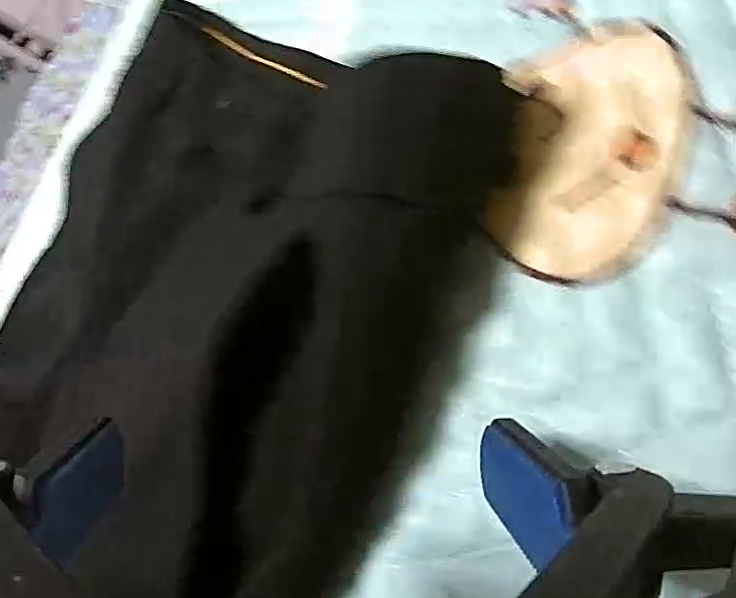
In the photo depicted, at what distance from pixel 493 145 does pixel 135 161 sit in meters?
0.26

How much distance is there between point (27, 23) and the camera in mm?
2115

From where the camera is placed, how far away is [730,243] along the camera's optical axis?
0.15 m

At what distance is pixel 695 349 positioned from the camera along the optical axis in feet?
0.49

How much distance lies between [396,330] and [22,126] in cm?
142.6

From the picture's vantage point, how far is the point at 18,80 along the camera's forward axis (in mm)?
2203

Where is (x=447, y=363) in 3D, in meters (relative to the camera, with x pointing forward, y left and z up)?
(0.198, -0.021, -0.017)

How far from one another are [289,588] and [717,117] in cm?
16.1

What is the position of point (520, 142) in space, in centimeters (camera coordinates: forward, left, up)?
(20.8, -4.4, 4.4)

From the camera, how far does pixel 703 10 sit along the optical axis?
0.583 feet

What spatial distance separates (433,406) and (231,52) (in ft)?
0.85

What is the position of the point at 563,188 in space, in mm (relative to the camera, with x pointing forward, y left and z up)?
(192, -52, 29)

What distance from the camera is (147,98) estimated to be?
414 millimetres

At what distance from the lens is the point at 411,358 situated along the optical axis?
19.6 centimetres

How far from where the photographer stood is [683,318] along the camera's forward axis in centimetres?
15.3

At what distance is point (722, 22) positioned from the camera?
0.17 m
